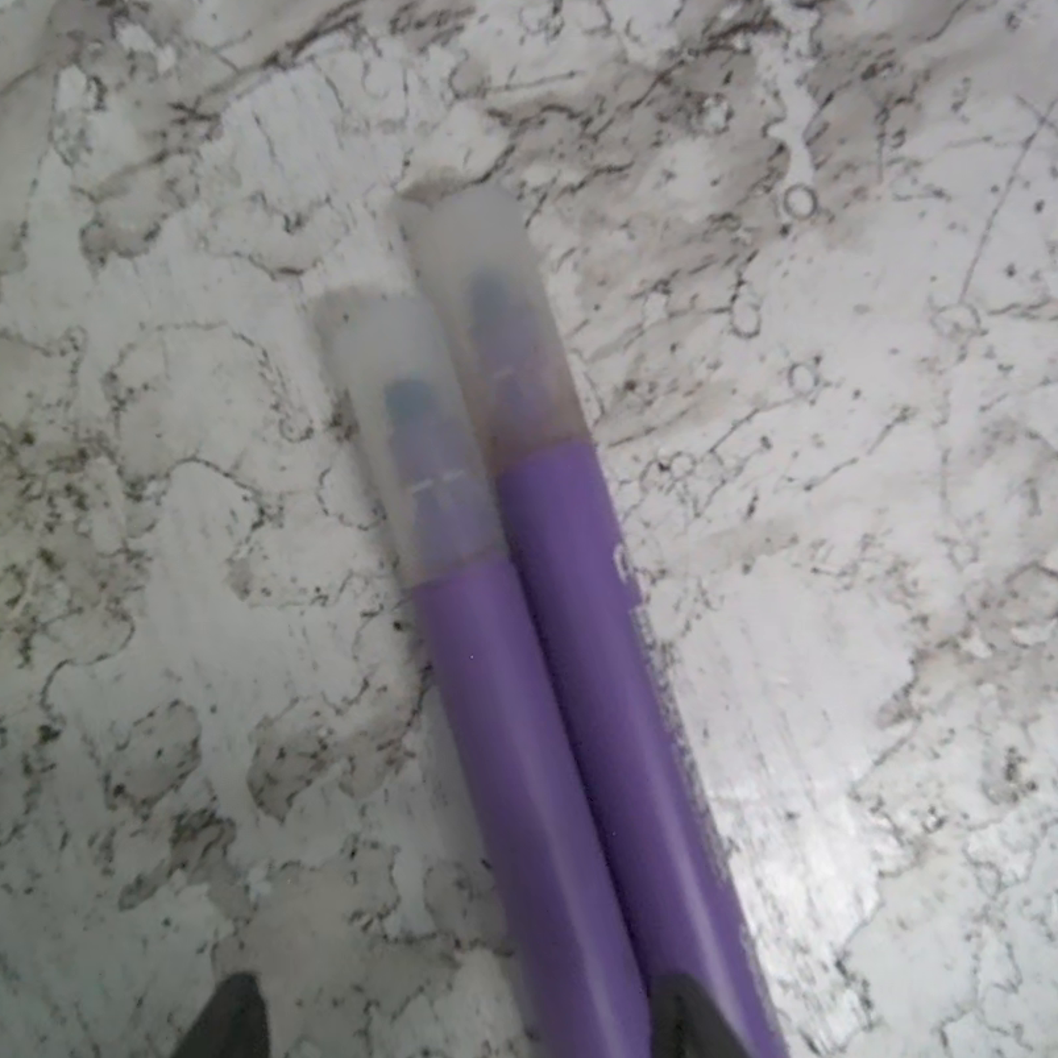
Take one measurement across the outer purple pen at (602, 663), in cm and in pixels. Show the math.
Real span ~ 1.3 cm
Edges: (555, 679), (647, 649)
Span in the image = sqrt((647 - 555)**2 + (679 - 649)**2) = 97 px
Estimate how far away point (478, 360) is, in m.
0.130
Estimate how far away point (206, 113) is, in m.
0.132
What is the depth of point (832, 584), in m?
0.135
